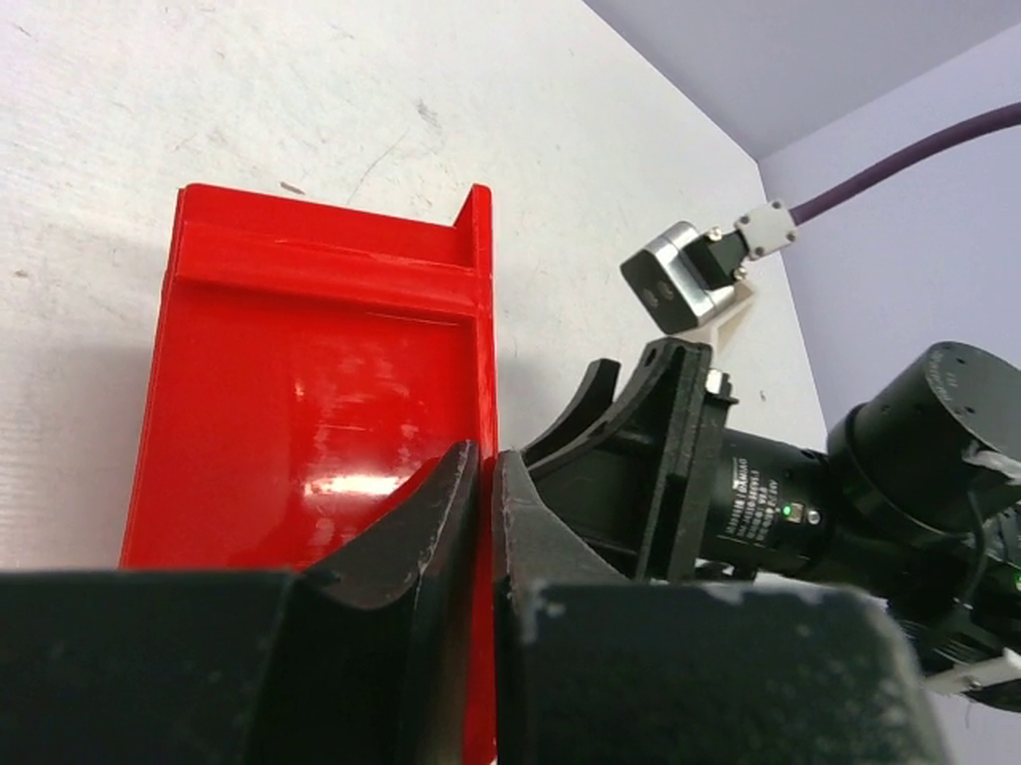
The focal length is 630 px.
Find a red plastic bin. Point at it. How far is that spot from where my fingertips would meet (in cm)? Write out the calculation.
Where the fingertips would meet: pixel (486, 462), depth ≈ 14.9 cm
Red plastic bin: pixel (324, 362), depth ≈ 14.6 cm
Forward = object depth − fingertip depth = 14.6 − 14.9 = -0.3 cm
Right of the fingertips ≈ -3.8 cm
Down from the fingertips ≈ -2.3 cm
Total distance = √(forward² + right² + down²) = √((-0.3)² + (-3.8)² + (-2.3)²) = 4.5 cm
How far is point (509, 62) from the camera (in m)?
0.481
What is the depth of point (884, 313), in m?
0.780
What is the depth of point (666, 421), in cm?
21.7
